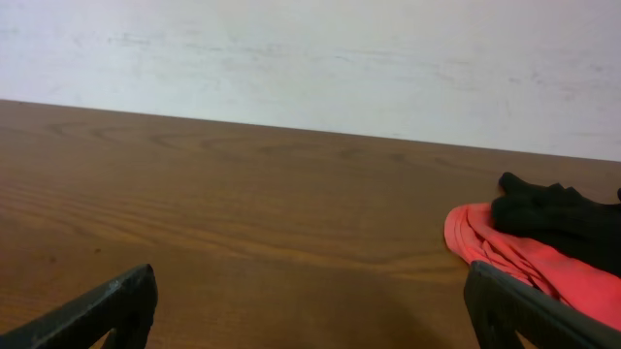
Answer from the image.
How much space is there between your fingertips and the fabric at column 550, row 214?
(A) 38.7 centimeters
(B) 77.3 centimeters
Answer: (A)
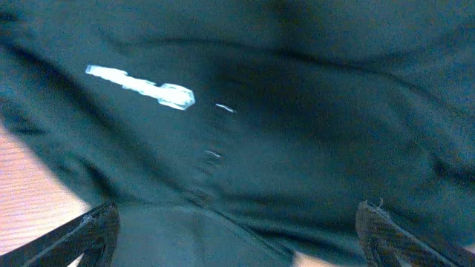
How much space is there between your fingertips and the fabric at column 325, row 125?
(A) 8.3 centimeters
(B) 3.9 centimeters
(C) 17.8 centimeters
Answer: (C)
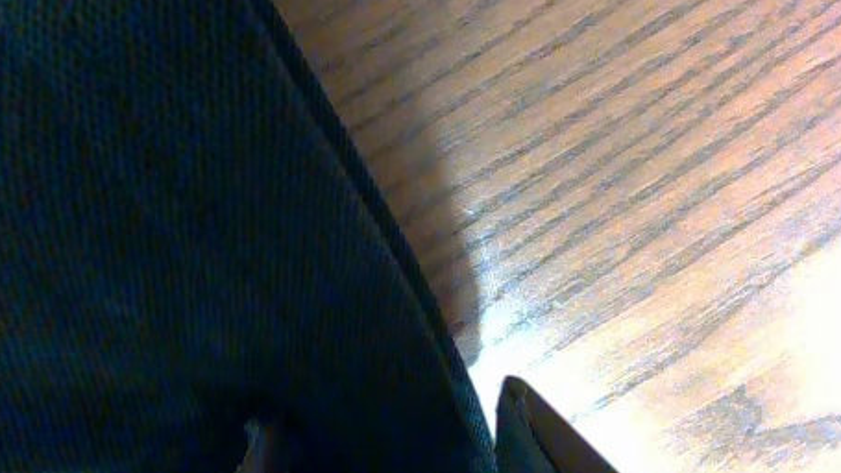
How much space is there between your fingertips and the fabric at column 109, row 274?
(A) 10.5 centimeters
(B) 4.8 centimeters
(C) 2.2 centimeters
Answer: (B)
